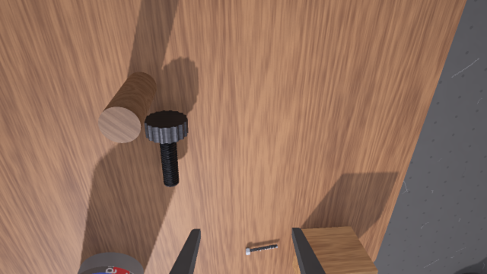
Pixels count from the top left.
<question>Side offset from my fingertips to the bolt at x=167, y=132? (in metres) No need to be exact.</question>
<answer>Estimate: 0.05 metres left.</answer>
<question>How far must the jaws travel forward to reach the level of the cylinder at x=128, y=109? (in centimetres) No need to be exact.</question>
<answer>Still 2 centimetres.</answer>
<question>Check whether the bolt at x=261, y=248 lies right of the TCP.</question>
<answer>yes</answer>
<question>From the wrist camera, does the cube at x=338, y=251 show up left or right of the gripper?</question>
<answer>Right for the cube at x=338, y=251.</answer>
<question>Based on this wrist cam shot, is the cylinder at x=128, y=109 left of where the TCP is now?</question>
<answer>yes</answer>
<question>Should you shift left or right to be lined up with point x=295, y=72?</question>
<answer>I'd say right.</answer>
